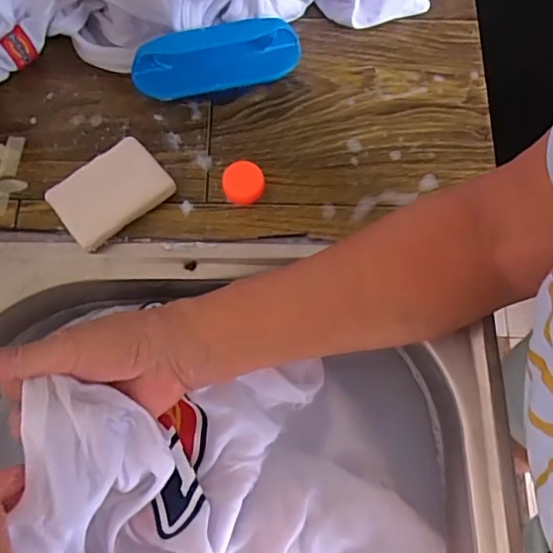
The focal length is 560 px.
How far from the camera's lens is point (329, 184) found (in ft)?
1.366

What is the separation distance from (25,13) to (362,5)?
0.884ft

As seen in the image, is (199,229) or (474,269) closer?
(474,269)

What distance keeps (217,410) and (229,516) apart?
0.068 metres

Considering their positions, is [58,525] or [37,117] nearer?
[58,525]

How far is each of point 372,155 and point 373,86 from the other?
6.4cm

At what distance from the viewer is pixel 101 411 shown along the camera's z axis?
32.6 cm

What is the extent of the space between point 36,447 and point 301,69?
1.090 feet

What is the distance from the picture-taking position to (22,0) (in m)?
0.419

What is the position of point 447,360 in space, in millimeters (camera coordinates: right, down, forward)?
(115, 56, 378)

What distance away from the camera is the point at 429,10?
0.465 m

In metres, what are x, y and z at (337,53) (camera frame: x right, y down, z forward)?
(0.051, -0.186, 0.452)

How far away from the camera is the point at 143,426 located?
1.146ft

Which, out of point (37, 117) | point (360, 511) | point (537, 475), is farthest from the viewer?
point (37, 117)

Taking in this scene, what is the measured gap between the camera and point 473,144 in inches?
16.85

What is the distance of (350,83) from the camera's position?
44.3cm

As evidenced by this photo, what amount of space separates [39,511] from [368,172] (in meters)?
0.308

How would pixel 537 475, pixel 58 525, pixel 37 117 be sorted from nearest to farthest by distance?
pixel 537 475, pixel 58 525, pixel 37 117

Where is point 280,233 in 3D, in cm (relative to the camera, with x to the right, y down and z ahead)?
(0.3, -3.2, 40.4)

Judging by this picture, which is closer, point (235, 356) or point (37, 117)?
point (235, 356)

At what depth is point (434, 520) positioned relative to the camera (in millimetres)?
383

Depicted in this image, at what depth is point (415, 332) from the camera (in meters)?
0.356

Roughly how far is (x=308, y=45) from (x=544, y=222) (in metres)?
0.259
